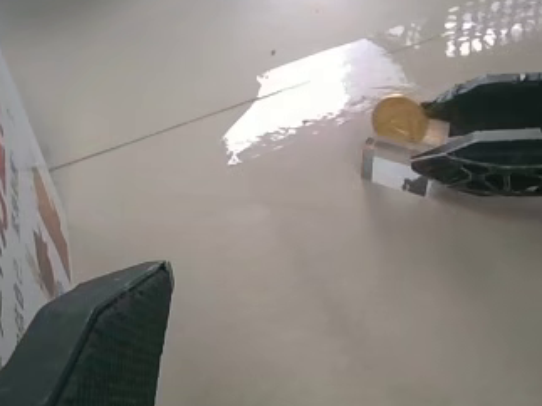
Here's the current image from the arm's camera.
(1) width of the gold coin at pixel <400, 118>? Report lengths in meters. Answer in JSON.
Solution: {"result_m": 0.024}
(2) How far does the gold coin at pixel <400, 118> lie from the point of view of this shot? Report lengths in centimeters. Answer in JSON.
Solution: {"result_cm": 28.5}
